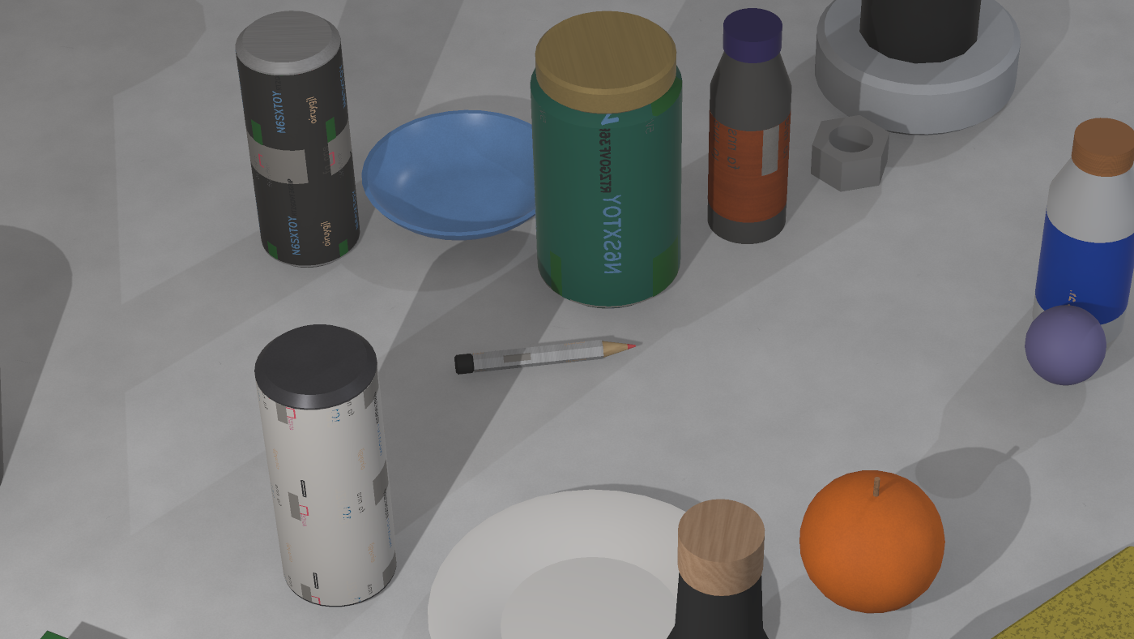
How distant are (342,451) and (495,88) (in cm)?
41.5

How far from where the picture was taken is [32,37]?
1.49 metres

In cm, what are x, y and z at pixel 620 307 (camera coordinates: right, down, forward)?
(2.8, -0.6, 129.5)

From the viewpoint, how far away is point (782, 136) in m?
1.29

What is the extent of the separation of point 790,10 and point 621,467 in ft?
1.30

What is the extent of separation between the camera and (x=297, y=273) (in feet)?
4.34

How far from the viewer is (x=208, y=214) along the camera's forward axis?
136.2cm

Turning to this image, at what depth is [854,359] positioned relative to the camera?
126.3 centimetres

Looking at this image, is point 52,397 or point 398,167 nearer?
point 52,397

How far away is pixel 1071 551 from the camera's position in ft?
3.81

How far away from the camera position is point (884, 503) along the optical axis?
1.10m

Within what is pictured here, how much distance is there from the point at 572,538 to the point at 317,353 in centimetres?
16.5

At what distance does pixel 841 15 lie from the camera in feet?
4.69

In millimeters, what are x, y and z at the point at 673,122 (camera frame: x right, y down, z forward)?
(53, -98, 1232)

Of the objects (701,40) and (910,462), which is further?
(701,40)

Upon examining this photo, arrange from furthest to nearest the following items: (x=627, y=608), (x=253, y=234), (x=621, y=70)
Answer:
1. (x=253, y=234)
2. (x=621, y=70)
3. (x=627, y=608)

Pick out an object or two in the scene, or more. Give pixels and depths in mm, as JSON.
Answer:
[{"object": "pencil", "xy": [537, 356], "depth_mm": 1259}, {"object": "nut", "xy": [850, 153], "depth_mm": 1356}]

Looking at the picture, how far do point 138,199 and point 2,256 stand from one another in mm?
82
